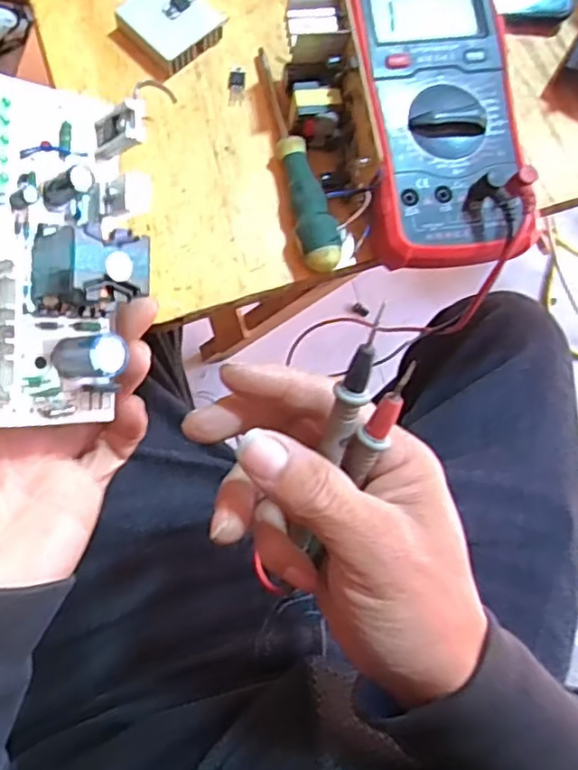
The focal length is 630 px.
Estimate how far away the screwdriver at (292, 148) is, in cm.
37.8
